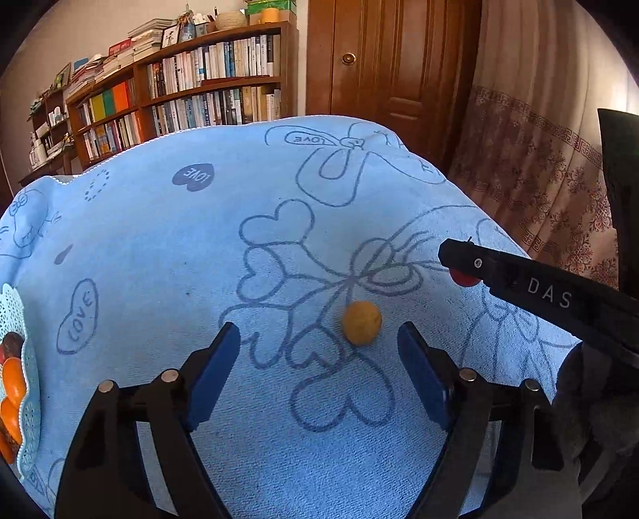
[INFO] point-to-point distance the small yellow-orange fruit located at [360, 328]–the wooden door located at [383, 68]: 50.0 inches
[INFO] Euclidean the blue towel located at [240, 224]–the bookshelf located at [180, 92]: 46.9 inches
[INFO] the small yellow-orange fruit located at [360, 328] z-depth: 5.6 inches
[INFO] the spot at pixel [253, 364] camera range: 5.5 inches
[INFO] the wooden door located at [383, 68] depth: 35.1 inches
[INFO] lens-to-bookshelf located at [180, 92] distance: 33.9 inches
